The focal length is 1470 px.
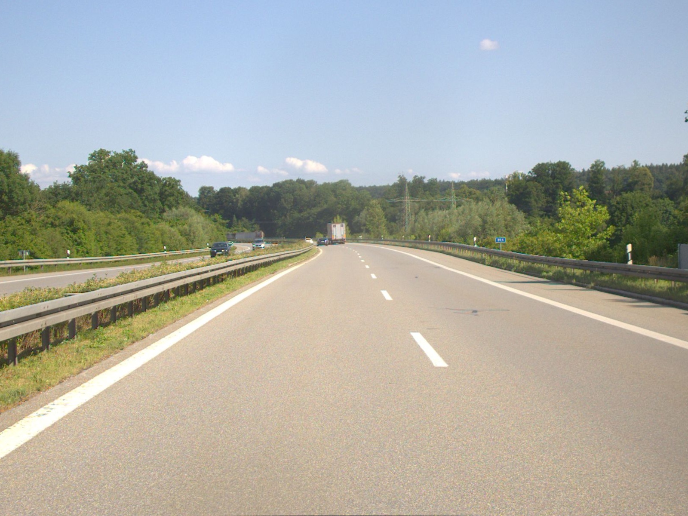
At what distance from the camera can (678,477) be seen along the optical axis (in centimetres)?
943

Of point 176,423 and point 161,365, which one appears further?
point 161,365

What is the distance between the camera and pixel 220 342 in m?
20.7

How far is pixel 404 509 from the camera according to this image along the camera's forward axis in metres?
8.25

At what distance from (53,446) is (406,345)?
32.8 feet

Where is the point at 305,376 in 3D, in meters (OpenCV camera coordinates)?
(-0.41, 1.27, 15.89)

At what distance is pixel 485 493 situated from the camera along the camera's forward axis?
8790 millimetres

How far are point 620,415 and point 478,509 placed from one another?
187 inches

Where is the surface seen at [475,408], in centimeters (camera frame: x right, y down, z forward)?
(117, 133, 1306)

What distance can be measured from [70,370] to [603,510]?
29.1ft

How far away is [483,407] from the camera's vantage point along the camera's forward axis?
13130 mm

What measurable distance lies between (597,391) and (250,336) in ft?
27.1

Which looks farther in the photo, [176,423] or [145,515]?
[176,423]

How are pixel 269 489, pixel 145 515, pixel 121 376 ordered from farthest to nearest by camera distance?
pixel 121 376 > pixel 269 489 > pixel 145 515

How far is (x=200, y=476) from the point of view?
9.32m

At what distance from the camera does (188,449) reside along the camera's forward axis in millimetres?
10527

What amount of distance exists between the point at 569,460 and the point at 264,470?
6.96 ft

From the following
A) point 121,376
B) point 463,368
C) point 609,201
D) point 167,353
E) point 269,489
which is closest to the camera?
point 269,489

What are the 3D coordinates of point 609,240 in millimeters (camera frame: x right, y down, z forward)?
(11808, -771, 65625)

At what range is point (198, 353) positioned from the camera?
1876 cm

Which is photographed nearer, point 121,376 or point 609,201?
point 121,376

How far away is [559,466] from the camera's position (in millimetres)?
9849

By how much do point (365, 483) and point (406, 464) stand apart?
843 millimetres
